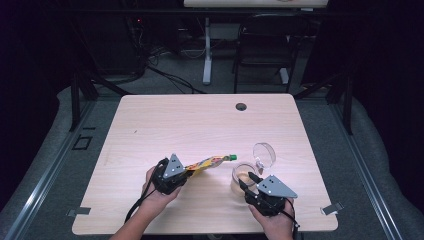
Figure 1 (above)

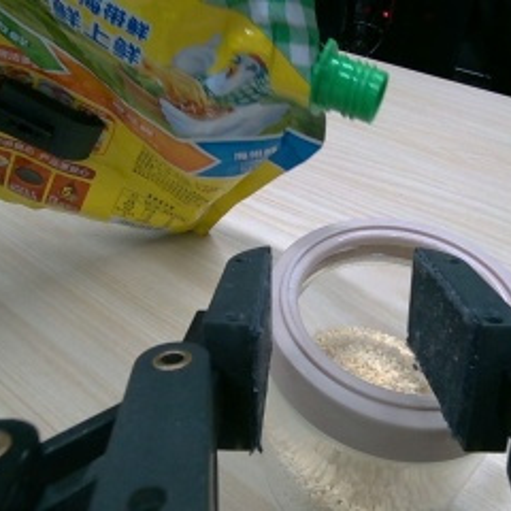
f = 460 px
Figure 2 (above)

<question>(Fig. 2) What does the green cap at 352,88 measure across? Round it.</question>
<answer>About 0.02 m.</answer>
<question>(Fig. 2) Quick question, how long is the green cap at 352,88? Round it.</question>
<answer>About 0.03 m.</answer>
